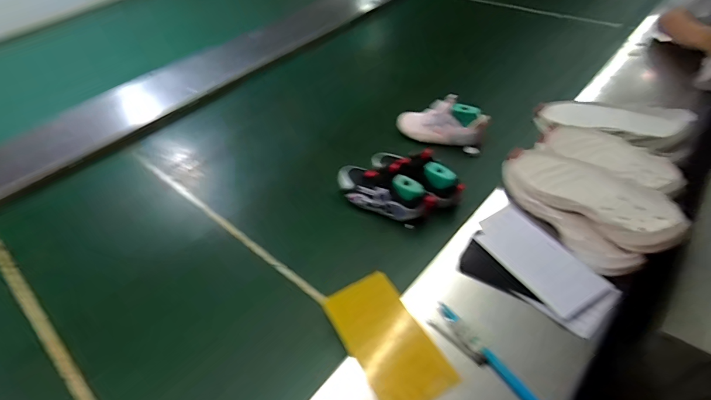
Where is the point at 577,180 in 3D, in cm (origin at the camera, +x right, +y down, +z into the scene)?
(34.7, -3.0, 62.9)

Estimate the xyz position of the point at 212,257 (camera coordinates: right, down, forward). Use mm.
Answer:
(-264, 106, 742)

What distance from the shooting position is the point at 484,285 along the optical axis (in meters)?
0.594

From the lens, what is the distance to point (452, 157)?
87.5cm

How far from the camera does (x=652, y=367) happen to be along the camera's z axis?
0.553m

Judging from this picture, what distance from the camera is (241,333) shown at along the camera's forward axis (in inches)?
29.00

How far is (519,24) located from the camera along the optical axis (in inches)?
46.19

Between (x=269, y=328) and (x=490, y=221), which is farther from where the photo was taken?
(x=269, y=328)

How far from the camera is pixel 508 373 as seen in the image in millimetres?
483

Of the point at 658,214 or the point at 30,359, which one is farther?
the point at 30,359

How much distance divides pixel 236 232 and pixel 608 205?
23.74 inches

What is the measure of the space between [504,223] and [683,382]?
1.007ft

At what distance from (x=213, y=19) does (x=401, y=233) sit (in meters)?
1.745

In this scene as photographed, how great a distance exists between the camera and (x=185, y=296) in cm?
72.3

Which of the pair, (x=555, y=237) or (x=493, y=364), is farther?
(x=555, y=237)

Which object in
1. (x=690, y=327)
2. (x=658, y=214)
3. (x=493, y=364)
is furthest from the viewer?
(x=690, y=327)

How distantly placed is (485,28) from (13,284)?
1.341 metres

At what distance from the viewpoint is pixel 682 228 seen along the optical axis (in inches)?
20.37

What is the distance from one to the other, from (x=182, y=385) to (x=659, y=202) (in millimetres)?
792

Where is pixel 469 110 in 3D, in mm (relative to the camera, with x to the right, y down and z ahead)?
(233, -183, 825)

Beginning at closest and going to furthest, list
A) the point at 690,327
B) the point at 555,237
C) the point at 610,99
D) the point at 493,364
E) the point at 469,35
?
1. the point at 493,364
2. the point at 555,237
3. the point at 690,327
4. the point at 610,99
5. the point at 469,35

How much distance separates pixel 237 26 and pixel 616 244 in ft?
6.326

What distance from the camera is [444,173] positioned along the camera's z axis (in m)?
0.702
